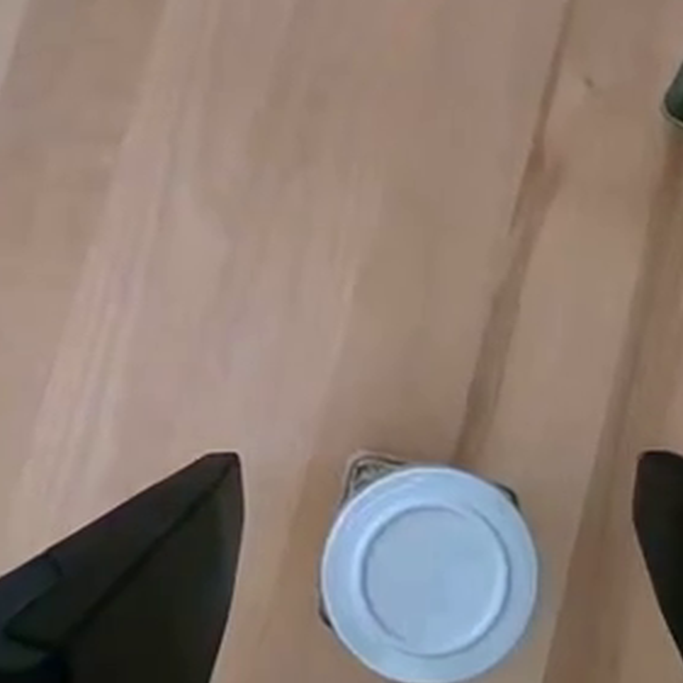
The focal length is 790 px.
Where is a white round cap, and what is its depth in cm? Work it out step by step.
Position in the image: (431, 550)
Endpoints: (322, 576), (535, 576)
Size in pixels = 535 - 322 = 213 px
Real size: about 4.4 cm
Depth = focal length * real size / size in pixels = 790 * 4.4 / 213 = 16.3 cm
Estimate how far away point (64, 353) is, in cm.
27.0
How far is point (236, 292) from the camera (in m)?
0.273
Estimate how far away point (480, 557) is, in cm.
16.0
